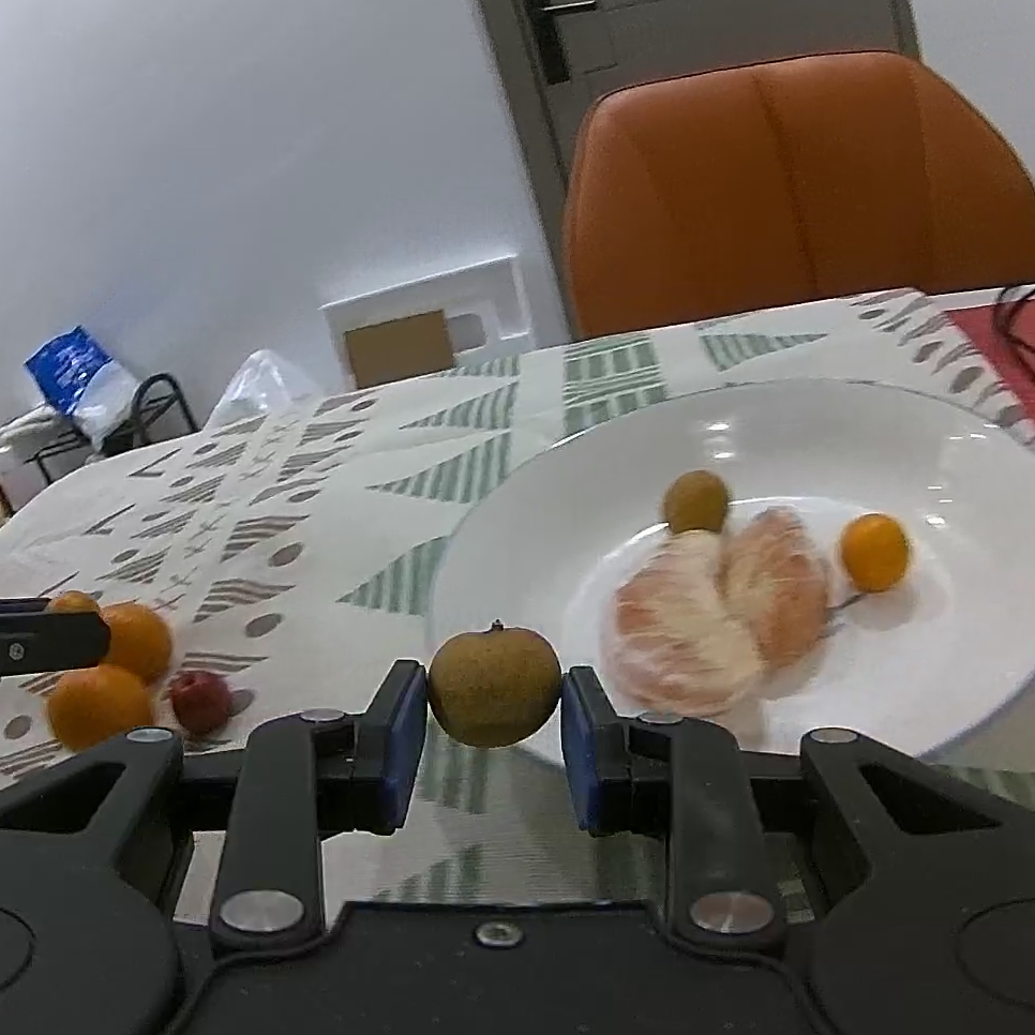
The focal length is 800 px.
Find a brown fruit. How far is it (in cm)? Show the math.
Pixel: (493, 686)
Endpoints: (478, 631), (514, 743)
Span in pixels = √((514 - 478)² + (743 - 631)²) = 118 px
Actual span ≈ 2.1 cm
Distance = focal length · actual span / span in pixels = 800 · 2.1 / 118 = 14.2 cm
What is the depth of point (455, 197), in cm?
165.0
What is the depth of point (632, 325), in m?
0.67
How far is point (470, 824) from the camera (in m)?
0.21
